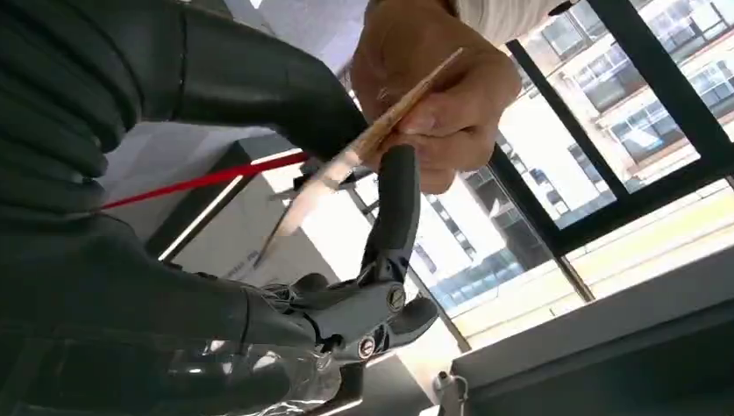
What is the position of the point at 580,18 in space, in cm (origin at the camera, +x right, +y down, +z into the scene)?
(190.5, -168.4, 335.5)

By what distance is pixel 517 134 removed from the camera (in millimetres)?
3736

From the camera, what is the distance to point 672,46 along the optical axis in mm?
3040

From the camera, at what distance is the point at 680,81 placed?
305.5 cm

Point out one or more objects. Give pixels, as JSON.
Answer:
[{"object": "card", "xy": [362, 151]}]

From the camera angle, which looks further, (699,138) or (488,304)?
(488,304)

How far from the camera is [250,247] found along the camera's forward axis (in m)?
3.341

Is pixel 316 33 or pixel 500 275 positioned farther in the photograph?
pixel 500 275

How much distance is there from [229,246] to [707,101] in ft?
13.663

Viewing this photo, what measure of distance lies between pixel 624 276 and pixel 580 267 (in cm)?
38.3

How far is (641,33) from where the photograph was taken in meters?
3.090

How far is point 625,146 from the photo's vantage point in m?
3.367

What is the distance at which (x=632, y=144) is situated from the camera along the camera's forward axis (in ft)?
10.955

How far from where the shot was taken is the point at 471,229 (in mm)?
4187

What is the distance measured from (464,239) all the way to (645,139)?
74.93 inches

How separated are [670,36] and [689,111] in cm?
62.1

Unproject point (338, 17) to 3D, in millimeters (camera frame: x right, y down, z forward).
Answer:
(-215, -1403, 2800)
